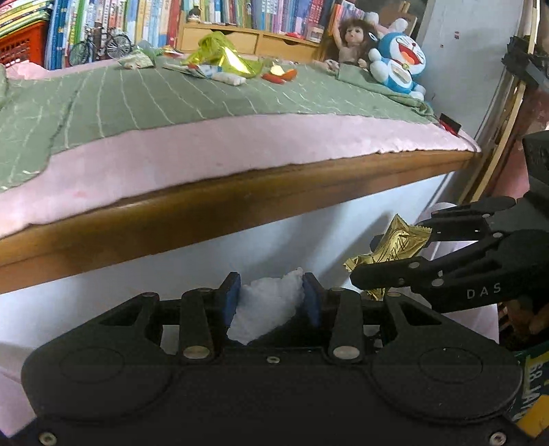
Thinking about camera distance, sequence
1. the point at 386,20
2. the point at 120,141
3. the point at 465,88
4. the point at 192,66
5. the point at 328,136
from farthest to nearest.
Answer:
1. the point at 386,20
2. the point at 465,88
3. the point at 192,66
4. the point at 328,136
5. the point at 120,141

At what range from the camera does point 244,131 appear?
211 mm

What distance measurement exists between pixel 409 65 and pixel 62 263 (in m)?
0.878

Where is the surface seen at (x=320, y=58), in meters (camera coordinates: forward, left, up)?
(0.780, -0.172, 0.566)

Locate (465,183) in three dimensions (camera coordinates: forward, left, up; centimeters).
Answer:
(68.8, -64.9, 11.5)

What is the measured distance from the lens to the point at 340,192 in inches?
10.50

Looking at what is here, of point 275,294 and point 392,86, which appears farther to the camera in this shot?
point 392,86

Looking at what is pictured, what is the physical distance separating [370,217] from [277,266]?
0.650ft

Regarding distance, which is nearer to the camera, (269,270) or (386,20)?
(269,270)

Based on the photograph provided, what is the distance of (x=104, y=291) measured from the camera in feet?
0.632

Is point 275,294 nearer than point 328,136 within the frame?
Yes

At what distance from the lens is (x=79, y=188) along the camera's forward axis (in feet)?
0.395

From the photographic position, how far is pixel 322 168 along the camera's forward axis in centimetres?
21.1

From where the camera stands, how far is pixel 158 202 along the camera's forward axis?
14.2cm

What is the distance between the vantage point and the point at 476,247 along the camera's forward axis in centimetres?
11.7

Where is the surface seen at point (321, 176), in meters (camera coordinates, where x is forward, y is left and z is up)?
(0.214, -0.041, 0.035)

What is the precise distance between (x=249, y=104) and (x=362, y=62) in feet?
1.856

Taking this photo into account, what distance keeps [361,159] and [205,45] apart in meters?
0.351

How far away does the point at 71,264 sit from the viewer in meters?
0.136

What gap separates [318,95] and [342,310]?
1.226ft

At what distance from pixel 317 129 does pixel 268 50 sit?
24.18 inches

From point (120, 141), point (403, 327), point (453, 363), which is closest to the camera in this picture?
point (453, 363)

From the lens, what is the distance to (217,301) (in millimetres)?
97
